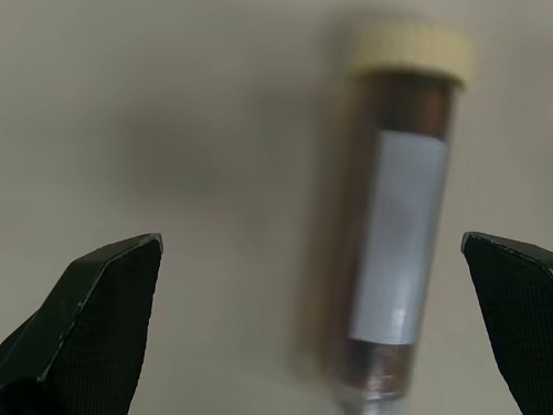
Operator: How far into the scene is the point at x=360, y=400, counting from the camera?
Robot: 5.2 in
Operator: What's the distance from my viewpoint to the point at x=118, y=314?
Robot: 3.0 in
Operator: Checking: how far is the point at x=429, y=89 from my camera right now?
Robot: 4.9 in
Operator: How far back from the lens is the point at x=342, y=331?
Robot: 5.2 in
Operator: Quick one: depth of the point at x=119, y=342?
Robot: 2.9 in
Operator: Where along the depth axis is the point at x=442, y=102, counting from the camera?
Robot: 4.9 in
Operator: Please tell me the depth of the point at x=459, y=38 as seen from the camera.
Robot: 4.9 in
